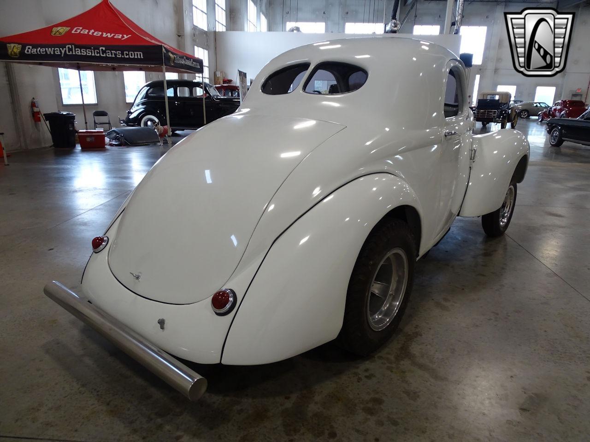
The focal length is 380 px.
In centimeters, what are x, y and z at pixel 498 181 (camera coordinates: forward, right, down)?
(311, 166, -32)

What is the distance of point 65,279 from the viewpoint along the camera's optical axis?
275 centimetres

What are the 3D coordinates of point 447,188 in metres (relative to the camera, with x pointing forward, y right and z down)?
(2.56, 1.02, -0.22)

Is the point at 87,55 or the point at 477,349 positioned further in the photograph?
the point at 87,55

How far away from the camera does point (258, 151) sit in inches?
73.5

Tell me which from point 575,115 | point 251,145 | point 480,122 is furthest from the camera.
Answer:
point 480,122

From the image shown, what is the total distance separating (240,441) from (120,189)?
4915 mm

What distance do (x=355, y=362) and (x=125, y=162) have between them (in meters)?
7.41

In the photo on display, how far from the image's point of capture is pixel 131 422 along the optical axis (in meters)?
1.54

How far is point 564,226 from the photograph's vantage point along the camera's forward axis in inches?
165

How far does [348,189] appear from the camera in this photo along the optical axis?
5.76 feet

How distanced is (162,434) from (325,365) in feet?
2.59

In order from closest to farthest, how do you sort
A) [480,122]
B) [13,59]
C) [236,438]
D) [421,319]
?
[236,438]
[421,319]
[13,59]
[480,122]

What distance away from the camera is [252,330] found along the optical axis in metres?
1.45

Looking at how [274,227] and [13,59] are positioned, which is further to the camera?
[13,59]

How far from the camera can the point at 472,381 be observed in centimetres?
179

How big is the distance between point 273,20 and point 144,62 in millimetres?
25637

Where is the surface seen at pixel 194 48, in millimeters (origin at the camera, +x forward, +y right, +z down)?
(18062, -4759, -8179)

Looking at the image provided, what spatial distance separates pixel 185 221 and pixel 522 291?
2362mm

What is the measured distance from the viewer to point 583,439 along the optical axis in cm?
148

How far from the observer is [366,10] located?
28.8m

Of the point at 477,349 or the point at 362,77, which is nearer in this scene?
the point at 477,349

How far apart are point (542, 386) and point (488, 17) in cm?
3320
